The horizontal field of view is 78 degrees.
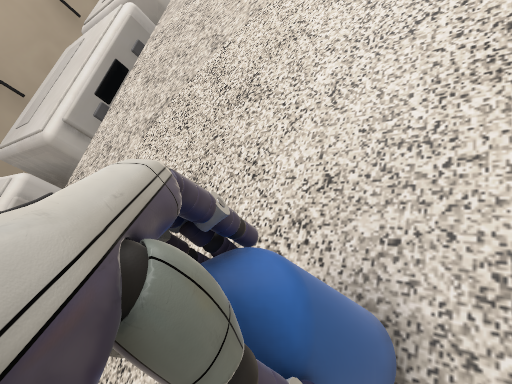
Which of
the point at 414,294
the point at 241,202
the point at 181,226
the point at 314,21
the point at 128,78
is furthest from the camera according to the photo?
the point at 128,78

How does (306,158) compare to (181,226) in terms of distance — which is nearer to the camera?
(181,226)

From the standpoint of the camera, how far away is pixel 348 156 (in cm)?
36.1

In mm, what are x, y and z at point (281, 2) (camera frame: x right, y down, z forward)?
(52, -383, 639)

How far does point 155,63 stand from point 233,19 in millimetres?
308

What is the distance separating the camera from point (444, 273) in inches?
9.92

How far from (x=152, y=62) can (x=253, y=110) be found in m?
0.59

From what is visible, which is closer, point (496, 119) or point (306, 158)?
point (496, 119)

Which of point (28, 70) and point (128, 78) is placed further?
point (28, 70)

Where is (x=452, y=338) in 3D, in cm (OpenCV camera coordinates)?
(14.3, 10.7, 23.0)

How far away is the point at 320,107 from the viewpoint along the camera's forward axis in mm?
427

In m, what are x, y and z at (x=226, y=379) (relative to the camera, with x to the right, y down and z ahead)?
(-0.008, 0.052, 0.087)

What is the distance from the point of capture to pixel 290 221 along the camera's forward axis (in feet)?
1.20

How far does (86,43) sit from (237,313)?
5.402 ft

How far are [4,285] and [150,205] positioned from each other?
0.05 meters

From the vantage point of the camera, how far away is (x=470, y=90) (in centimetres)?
31.2

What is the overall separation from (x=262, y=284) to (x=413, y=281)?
0.586 ft

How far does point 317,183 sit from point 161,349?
1.019ft

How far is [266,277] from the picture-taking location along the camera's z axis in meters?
0.15

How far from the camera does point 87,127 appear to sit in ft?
3.88

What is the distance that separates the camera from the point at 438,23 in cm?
37.5

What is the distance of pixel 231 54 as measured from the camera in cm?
66.2

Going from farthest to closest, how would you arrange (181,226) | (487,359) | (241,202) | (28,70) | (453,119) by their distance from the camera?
(28,70) > (241,202) > (453,119) > (487,359) > (181,226)
